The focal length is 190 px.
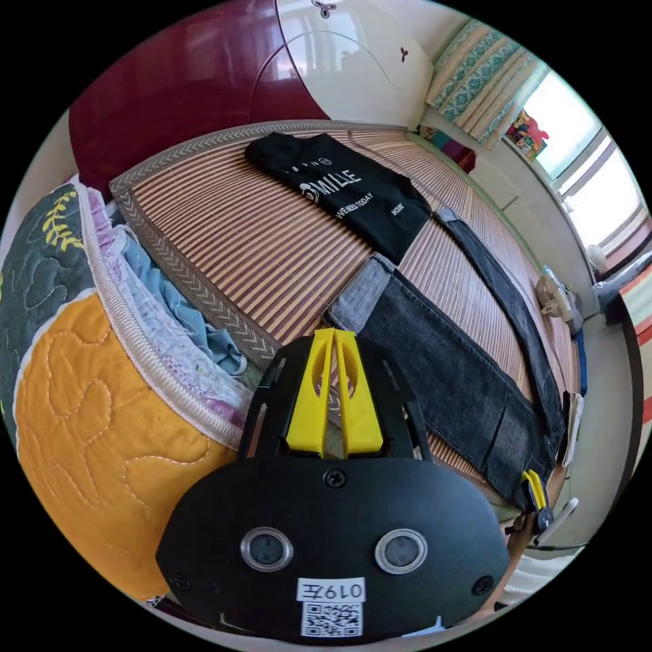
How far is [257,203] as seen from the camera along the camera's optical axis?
29.1 cm

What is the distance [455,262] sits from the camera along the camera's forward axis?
432mm

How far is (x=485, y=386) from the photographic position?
0.325m

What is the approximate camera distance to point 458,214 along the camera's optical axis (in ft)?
1.912

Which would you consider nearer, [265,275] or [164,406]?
[164,406]

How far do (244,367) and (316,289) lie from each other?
0.484 feet

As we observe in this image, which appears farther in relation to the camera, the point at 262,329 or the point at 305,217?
the point at 305,217

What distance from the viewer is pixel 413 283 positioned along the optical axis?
0.352 metres

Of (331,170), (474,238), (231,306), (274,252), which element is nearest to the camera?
(231,306)

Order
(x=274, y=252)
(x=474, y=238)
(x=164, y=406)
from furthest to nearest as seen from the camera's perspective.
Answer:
(x=474, y=238)
(x=274, y=252)
(x=164, y=406)

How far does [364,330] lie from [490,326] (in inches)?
15.28

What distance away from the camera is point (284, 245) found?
28.2 cm

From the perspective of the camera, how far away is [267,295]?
0.247 metres

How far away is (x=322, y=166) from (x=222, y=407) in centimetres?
52.2

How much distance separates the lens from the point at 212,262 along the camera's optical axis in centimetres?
23.2

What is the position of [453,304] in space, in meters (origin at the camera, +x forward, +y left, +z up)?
(0.371, -0.274, 0.061)

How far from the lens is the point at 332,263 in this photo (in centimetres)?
30.3

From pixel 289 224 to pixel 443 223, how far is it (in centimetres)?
47.5

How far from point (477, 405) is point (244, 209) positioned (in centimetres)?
58.2

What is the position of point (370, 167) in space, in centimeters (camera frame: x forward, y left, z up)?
(42.7, -11.8, 47.5)

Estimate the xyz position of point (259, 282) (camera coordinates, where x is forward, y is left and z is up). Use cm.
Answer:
(24.9, 9.7, 6.8)

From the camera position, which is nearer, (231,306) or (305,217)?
(231,306)
